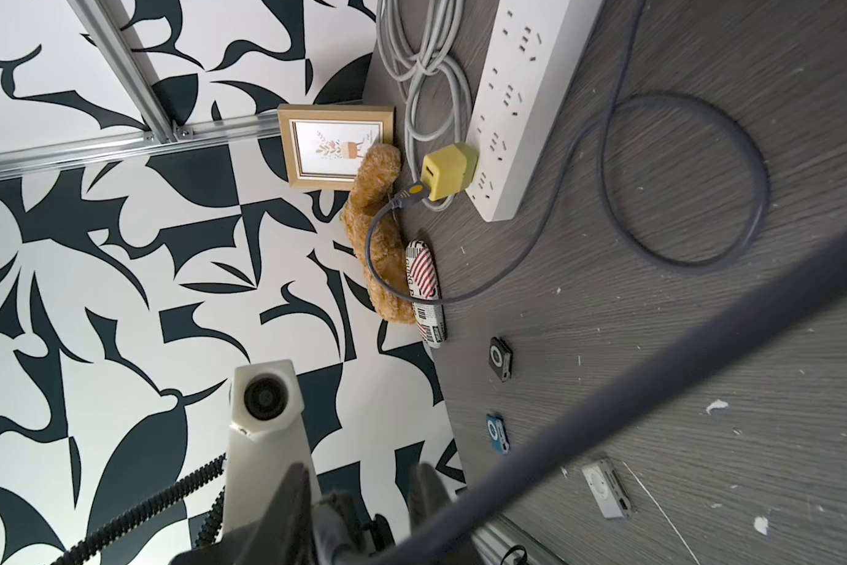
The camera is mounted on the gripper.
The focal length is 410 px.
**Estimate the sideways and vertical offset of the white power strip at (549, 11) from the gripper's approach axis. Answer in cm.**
right by 11.7 cm, up by 9.6 cm

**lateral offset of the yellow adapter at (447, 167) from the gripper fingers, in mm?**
right by 71 mm

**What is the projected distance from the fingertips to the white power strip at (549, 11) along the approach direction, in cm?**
approximately 24.2 cm

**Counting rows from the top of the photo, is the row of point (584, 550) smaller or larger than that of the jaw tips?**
larger

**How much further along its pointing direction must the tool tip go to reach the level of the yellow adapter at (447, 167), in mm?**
approximately 306 mm

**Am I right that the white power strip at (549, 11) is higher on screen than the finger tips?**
yes

